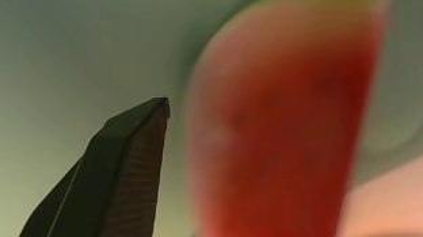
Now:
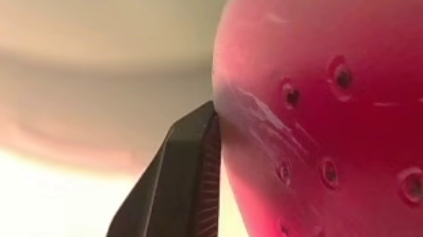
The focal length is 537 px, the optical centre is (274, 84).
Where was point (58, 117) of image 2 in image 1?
out of view
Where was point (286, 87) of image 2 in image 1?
moved
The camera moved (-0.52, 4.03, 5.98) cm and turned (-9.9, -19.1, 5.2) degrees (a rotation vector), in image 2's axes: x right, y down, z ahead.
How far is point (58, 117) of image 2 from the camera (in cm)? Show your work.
Match in image 1: out of view, so can't triangulate
Estimated depth ≈ 14.9 cm
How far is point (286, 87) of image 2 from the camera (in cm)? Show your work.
Match in image 1: it moved, so can't triangulate
Estimated depth ≈ 10.8 cm
